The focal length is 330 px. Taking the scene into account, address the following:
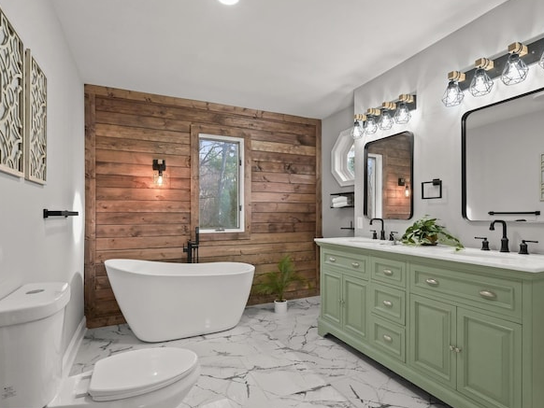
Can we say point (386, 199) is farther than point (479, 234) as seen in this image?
Yes

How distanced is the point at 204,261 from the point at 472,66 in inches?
123

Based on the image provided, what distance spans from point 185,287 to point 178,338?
488mm

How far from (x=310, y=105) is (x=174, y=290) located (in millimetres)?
2650

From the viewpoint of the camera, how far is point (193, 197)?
385cm

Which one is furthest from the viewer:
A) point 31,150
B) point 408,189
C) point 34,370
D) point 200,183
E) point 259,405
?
point 200,183

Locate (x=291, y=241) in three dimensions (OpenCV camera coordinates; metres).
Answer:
(0.25, 0.50, 4.42)

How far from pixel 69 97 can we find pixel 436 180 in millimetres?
3059

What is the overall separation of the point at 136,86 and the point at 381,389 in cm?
351

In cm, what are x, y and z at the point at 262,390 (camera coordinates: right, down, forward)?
(-6, 123, 216)

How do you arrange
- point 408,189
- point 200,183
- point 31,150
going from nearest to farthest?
point 31,150
point 408,189
point 200,183

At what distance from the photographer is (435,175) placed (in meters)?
2.63

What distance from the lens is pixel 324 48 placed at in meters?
2.72

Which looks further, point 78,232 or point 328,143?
point 328,143

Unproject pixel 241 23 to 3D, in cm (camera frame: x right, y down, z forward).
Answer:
(-22, -127, 238)

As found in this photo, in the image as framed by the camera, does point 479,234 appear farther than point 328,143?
No

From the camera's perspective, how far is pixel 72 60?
287 centimetres

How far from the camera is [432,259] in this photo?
1994 mm

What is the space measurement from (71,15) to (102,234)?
2.02 meters

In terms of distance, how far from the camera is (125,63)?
2965mm

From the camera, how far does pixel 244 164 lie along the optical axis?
163 inches

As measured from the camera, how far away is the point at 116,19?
2328mm

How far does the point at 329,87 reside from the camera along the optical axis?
3516mm
